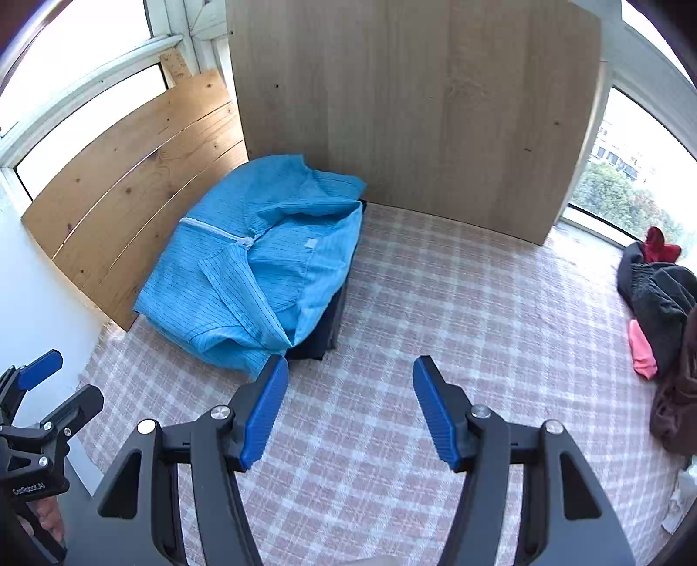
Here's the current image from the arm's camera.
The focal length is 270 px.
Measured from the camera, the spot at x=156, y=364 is 297 millimeters away.
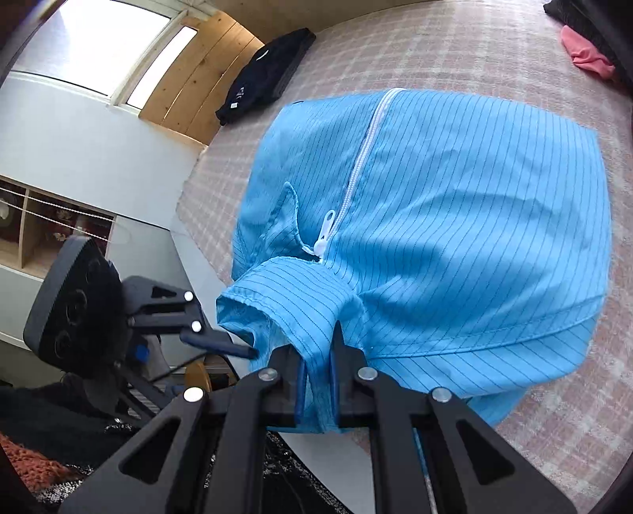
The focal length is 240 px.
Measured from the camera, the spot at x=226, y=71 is 549 millimeters away.
